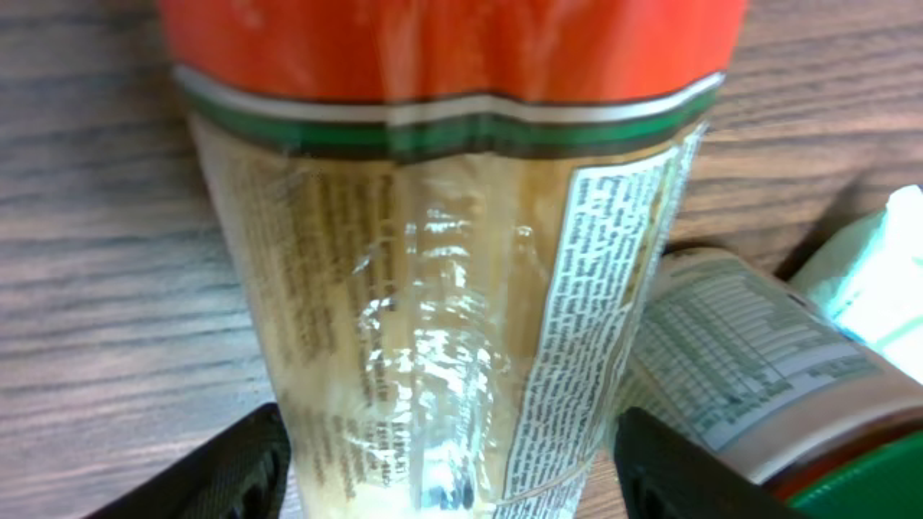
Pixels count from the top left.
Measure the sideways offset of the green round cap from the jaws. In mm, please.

70 to the right

